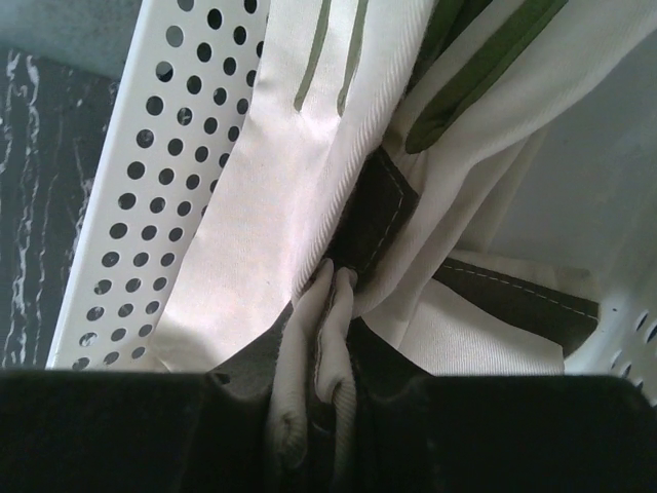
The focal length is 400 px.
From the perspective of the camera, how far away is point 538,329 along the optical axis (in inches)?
6.37

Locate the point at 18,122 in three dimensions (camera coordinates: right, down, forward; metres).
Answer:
(-0.298, -0.123, 0.382)

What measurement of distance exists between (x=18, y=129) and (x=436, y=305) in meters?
0.427

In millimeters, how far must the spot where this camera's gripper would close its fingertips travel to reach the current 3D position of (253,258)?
58

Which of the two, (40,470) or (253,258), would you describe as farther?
(253,258)

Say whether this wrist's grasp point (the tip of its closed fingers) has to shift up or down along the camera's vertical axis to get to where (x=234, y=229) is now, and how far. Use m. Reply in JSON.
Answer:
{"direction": "up", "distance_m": 0.030}

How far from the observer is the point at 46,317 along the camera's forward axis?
358mm

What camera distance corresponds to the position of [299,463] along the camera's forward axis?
0.065 meters

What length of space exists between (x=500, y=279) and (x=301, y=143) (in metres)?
0.104

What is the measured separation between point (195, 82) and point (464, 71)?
113 millimetres

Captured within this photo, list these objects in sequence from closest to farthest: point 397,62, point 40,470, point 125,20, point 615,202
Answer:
point 40,470 < point 397,62 < point 615,202 < point 125,20

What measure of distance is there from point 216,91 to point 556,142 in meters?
0.149

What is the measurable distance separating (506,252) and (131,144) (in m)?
0.166

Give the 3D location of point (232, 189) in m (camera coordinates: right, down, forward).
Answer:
(-0.048, -0.030, 0.199)

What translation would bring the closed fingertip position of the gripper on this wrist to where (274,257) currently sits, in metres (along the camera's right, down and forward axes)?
(-0.023, -0.017, 0.037)

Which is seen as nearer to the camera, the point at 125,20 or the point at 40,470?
the point at 40,470

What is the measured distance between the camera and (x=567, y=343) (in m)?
0.160

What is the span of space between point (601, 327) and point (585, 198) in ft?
0.168

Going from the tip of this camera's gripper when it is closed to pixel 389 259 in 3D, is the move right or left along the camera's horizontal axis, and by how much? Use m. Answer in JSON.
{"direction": "right", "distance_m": 0.023}

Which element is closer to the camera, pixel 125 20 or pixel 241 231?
pixel 241 231

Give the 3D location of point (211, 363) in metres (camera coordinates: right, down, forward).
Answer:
(-0.061, 0.059, 0.210)

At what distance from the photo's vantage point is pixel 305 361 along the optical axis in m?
0.087

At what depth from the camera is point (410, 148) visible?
139 millimetres

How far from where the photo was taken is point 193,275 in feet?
0.688

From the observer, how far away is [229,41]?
0.575 feet

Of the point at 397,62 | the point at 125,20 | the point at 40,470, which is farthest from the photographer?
the point at 125,20

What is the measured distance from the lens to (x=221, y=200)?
0.661 ft
